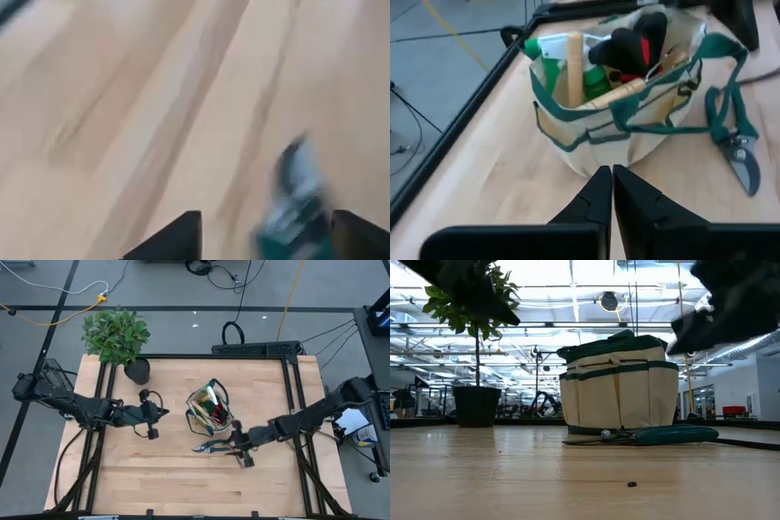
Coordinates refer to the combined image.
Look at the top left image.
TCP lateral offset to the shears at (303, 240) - 3.0 cm right
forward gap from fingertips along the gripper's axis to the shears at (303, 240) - 8.7 cm
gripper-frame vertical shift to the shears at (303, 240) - 5.9 cm down
